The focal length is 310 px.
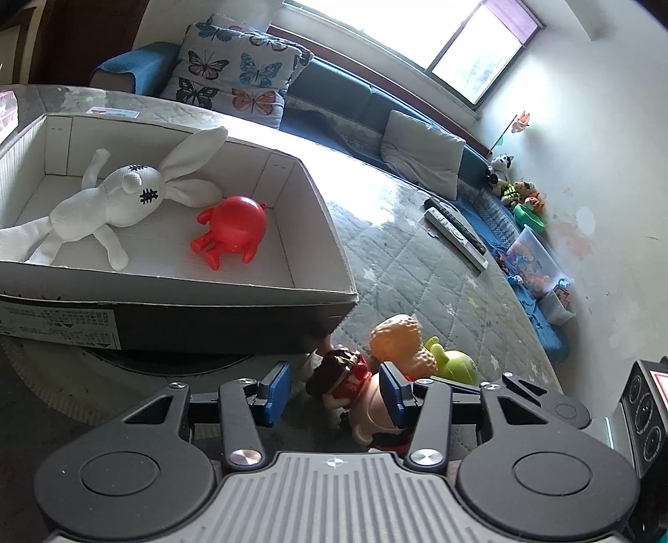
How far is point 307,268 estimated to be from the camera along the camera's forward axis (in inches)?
10.16

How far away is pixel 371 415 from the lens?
7.03 inches

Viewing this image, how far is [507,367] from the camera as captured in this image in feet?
1.243

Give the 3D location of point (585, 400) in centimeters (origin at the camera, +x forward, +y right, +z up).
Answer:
(134.3, 150.8, -65.2)

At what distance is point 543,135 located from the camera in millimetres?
1785

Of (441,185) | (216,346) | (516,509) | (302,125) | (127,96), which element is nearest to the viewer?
(516,509)

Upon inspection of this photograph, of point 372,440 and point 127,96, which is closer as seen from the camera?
point 372,440

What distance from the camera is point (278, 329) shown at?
19.0 centimetres

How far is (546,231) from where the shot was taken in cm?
178.6

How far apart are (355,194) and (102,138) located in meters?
0.363

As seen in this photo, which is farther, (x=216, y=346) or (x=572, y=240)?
(x=572, y=240)

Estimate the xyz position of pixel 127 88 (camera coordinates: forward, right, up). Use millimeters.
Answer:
(733, -751, 735)

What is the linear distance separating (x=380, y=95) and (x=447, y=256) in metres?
1.585

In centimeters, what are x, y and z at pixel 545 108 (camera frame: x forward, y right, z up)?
(173.7, 167.9, 148.5)

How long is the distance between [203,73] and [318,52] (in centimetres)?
88.5

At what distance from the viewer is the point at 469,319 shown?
403mm

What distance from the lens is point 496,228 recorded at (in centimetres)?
193.1

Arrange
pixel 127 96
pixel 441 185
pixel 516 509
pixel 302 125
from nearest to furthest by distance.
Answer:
pixel 516 509 < pixel 127 96 < pixel 302 125 < pixel 441 185

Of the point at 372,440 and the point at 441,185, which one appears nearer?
the point at 372,440

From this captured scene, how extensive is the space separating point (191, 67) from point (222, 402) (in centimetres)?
158.4

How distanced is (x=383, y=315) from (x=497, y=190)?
7.309ft

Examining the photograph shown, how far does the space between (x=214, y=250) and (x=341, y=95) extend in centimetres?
172.7

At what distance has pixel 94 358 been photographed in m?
0.148
